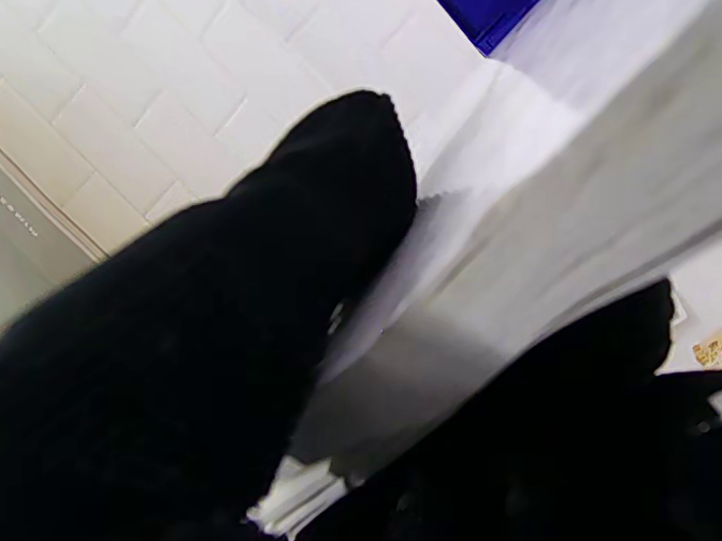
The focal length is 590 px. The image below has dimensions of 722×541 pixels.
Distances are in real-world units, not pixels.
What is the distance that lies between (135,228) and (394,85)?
288mm

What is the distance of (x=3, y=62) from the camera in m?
0.617

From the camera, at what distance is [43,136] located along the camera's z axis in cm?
62.3

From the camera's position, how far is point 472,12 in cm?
26.9

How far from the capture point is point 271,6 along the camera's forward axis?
537mm

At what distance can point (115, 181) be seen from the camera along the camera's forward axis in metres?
0.614

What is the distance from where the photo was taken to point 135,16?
571 mm

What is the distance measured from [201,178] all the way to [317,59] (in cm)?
15.7

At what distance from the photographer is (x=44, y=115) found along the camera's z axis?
2.026ft

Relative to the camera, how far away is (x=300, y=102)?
21.62 inches

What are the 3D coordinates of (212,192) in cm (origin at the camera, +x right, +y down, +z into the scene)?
(-13.5, -7.2, 59.0)

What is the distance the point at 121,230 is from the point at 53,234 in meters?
0.064

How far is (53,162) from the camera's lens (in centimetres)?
62.6

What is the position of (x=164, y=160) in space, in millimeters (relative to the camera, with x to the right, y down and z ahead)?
(-177, -101, 596)

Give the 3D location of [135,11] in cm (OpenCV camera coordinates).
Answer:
(-19.1, -22.6, 57.0)
